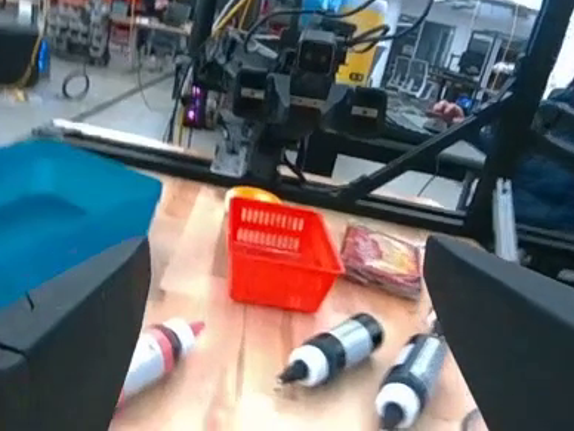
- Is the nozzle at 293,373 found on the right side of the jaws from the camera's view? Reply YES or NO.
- YES.
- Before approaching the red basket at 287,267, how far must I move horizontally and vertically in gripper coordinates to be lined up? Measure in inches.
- Right by 1.0 inches / down by 7.1 inches.
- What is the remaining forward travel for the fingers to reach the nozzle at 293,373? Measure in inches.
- 7.5 inches.
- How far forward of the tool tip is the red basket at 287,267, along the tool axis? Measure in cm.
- 29.0 centimetres.
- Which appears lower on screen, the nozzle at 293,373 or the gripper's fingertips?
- The nozzle at 293,373.
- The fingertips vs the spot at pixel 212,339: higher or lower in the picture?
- Higher.
